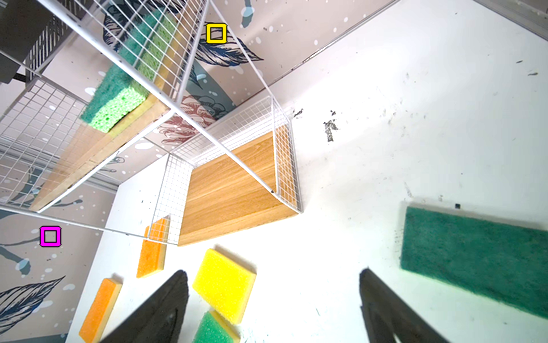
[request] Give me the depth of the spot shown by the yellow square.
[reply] 45.8 cm or so.
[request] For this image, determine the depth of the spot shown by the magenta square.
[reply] Looks like 61.6 cm.
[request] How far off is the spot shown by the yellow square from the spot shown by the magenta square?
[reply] Approximately 78.6 cm.
